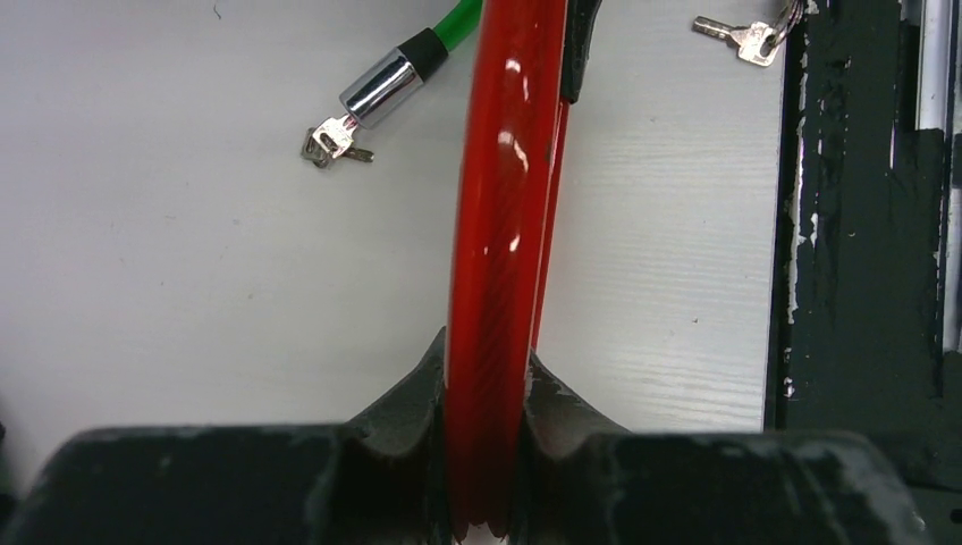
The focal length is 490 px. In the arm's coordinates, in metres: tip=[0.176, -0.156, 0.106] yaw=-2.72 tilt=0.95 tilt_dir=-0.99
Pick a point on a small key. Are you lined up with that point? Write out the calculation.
Small key: pixel (750, 39)
Spot straight below the gripper: (526, 321)
Error right in the picture ≈ 0.109 m
Error up in the picture ≈ 0.133 m
Picture right, in the arm's axes = (cos(yaw), sin(yaw)) = (cos(-2.72), sin(-2.72)) = (-0.912, -0.409)
Picture up, in the arm's axes = (-sin(yaw), cos(yaw)) = (0.409, -0.912)
Move = error right × picture right + error up × picture up = 0.109 × (-0.912, -0.409) + 0.133 × (0.409, -0.912) = (-0.045, -0.166) m
Goal = tip + move = (0.176, -0.156) + (-0.045, -0.166) = (0.131, -0.322) m
Distance to move = √((-0.045)² + (-0.166)²) = 0.172 m
Lined up (within 0.02 m)? 0.172 ≥ 0.02, so no
